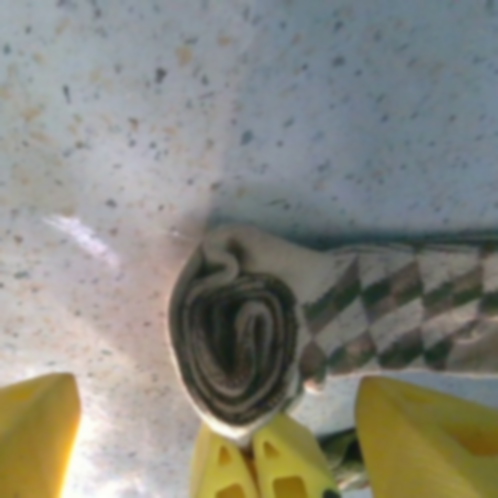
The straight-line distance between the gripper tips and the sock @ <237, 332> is 0.03 metres.
